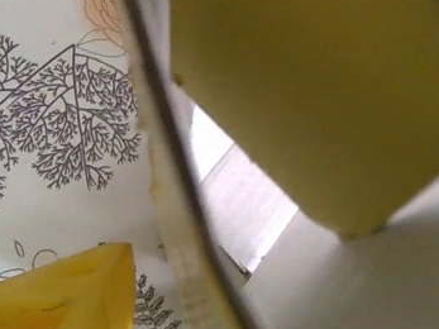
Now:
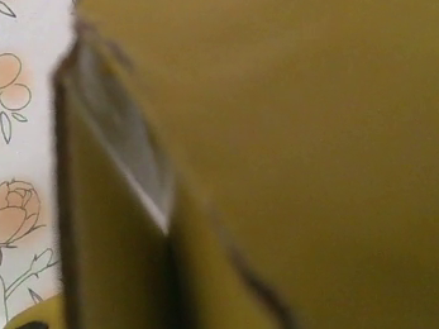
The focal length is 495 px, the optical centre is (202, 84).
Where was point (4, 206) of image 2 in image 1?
out of view
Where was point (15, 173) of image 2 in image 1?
out of view
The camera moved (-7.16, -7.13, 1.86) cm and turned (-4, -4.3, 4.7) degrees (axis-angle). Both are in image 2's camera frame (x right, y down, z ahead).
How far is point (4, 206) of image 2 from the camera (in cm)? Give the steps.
Match in image 1: out of view, so can't triangulate
Estimated depth ≈ 14.5 cm
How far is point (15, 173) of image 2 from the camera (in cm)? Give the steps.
Match in image 1: out of view, so can't triangulate
Estimated depth ≈ 14.8 cm
